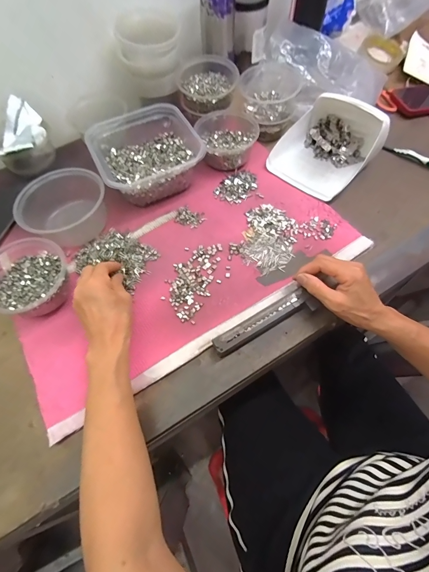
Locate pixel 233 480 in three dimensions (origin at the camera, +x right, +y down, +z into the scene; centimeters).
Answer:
(3.2, 33.0, 50.2)

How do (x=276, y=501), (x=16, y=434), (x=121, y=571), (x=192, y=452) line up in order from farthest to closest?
(x=192, y=452) > (x=276, y=501) > (x=16, y=434) > (x=121, y=571)

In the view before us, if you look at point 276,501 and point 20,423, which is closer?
point 20,423

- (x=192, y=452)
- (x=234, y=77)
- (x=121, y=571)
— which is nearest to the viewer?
(x=121, y=571)

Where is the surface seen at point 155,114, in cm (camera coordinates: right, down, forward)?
(-10.7, -31.1, 53.8)

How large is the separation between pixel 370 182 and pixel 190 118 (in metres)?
0.370

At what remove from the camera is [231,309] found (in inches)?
17.01

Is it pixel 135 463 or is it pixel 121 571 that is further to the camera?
pixel 135 463

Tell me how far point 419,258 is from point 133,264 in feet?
1.439

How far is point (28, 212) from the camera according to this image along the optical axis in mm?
545

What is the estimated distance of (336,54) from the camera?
1.998ft

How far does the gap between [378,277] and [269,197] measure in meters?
0.222

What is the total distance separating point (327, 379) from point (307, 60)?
663mm

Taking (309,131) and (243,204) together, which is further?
(309,131)

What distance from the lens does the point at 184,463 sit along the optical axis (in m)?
0.935

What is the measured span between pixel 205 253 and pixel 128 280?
126 mm

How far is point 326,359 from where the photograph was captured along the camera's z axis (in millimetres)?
672

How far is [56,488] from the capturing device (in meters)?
0.347

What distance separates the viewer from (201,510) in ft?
2.853

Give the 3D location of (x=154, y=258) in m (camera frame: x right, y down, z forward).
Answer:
(-0.096, -0.044, 0.473)

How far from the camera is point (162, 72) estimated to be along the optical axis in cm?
54.9

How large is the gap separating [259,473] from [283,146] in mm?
589

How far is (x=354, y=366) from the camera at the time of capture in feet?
2.130
